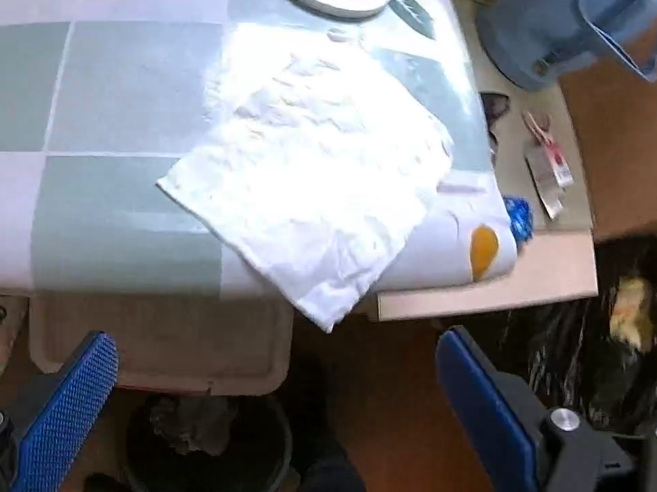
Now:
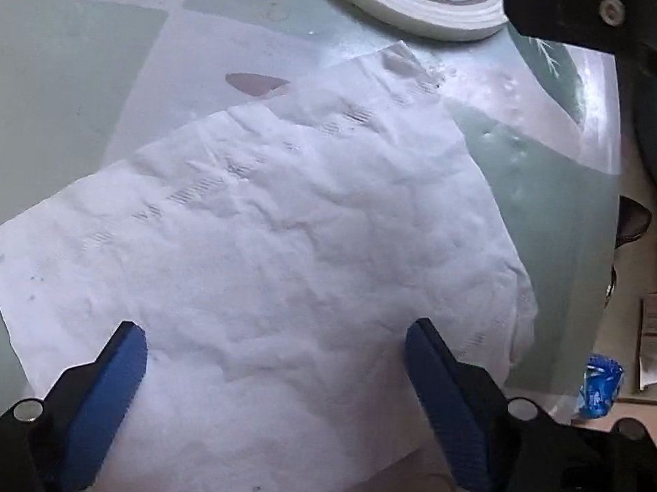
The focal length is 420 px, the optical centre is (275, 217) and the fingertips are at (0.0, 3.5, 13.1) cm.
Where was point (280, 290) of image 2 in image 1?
[333, 152]
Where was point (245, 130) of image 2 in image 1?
[284, 84]
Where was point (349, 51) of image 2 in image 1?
[317, 33]
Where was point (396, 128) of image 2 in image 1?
[351, 69]
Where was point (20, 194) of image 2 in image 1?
[169, 144]
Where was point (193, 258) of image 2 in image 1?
[288, 150]
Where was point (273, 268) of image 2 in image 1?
[325, 142]
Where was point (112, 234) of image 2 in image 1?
[243, 151]
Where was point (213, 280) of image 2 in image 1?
[302, 156]
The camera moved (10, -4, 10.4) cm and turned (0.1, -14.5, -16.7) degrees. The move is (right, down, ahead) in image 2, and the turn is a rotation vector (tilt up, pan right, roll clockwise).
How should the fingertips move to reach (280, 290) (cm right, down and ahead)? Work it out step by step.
In image 1: (333, 152)
Lens distortion: small
With the camera's turn undone = (333, 152) rotated by (-0.1, 14.5, 16.7) degrees = (464, 185)
Disparity in x = 464 - 280 = 184 px
Pixels from centre = 464 - 275 = 189 px
Depth = (focal length * move right - pixels from centre * move ahead) / disparity = (420 * 10 - 189 * 10.4) / 184 = (4200 - 1965.6) / 184 = 2234.4 / 184 = 12.1 cm
Right of the camera = (x - centre x) * depth / focal length = (280 - 275) * 12.1 / 420 = 0.1 cm
Down from the camera = (y - centre y) * depth / focal length = (290 - 217) * 12.1 / 420 = 2.1 cm
From the fingertips = (right, down, depth) - fingertips = (0.1, 2.1, 12.1) - (0.0, 3.5, 13.1) = (0.1, -1.4, -1.0) cm
Would the fingertips close on that exact spot? maybe
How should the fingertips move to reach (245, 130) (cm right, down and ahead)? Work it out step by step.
In image 1: (284, 84)
Lens distortion: small
With the camera's turn undone = (284, 84) rotated by (-0.1, 14.5, 16.7) degrees = (432, 103)
Disparity in x = 432 - 245 = 187 px
Pixels from centre = 432 - 275 = 157 px
Depth = (focal length * move right - pixels from centre * move ahead) / disparity = (420 * 10 - 157 * 10.4) / 187 = (4200 - 1632.8) / 187 = 2567.2 / 187 = 13.7 cm
Right of the camera = (x - centre x) * depth / focal length = (245 - 275) * 13.7 / 420 = -1.0 cm
Down from the camera = (y - centre y) * depth / focal length = (130 - 217) * 13.7 / 420 = -2.8 cm
From the fingertips = (right, down, depth) - fingertips = (-1.0, -2.8, 13.7) - (0.0, 3.5, 13.1) = (-1.0, -6.3, 0.6) cm
Would the fingertips close on that exact spot? no
